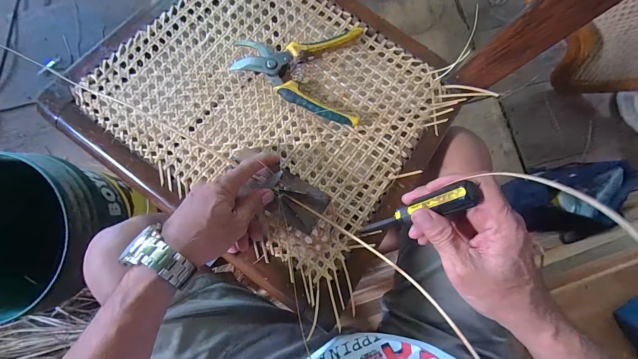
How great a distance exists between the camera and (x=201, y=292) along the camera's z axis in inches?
15.97

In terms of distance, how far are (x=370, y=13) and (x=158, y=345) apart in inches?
21.22

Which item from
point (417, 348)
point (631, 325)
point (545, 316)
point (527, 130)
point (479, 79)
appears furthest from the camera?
point (527, 130)

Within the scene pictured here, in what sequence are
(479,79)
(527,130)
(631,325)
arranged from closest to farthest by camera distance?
(479,79) → (631,325) → (527,130)

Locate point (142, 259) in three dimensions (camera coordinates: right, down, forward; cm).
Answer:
(-15.1, 6.8, 24.2)

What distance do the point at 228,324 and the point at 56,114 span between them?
0.36m

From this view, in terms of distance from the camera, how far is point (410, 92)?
40.5 cm

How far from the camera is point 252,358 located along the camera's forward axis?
1.266ft

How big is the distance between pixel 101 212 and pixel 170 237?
1.354 feet

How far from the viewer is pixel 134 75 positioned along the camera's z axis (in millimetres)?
385

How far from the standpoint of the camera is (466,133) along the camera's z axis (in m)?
0.42

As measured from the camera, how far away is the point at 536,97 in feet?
2.88

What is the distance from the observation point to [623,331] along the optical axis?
0.48 m

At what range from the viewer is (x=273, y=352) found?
39.9cm

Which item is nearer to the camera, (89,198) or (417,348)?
(417,348)

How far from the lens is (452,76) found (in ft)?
1.29

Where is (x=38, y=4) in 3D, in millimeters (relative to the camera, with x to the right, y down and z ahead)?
(-857, -537, 867)

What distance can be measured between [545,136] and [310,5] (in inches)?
33.74

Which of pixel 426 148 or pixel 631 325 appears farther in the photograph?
pixel 631 325

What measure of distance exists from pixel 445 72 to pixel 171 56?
0.39 meters

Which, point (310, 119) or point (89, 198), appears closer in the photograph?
point (310, 119)

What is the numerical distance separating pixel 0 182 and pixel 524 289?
0.84 m

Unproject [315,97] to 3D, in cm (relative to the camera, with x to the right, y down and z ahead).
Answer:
(-0.5, -11.4, 39.6)
